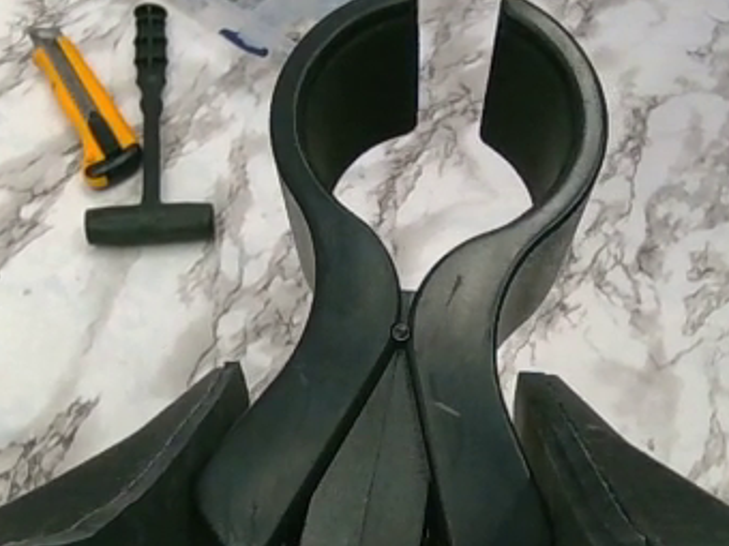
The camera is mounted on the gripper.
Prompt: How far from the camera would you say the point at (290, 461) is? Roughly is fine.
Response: 4 in

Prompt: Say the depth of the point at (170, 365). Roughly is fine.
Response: 18 in

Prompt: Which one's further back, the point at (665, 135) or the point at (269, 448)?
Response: the point at (665, 135)

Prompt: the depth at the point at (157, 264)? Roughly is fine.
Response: 20 in

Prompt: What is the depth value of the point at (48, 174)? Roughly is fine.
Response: 21 in

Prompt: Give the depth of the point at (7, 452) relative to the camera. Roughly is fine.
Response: 17 in

